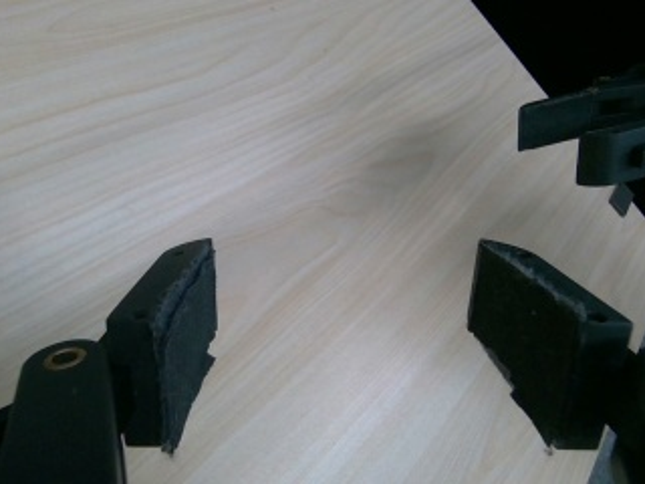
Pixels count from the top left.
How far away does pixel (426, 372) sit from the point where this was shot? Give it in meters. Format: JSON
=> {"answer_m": 0.266}
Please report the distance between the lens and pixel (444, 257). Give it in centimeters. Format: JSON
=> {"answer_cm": 30.9}
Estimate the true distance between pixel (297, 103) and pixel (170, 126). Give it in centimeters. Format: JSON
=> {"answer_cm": 9.1}
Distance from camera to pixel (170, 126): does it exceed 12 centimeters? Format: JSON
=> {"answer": true}
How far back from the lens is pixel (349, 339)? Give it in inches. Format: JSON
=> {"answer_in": 9.9}
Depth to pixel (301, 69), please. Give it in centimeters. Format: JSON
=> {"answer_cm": 31.3}
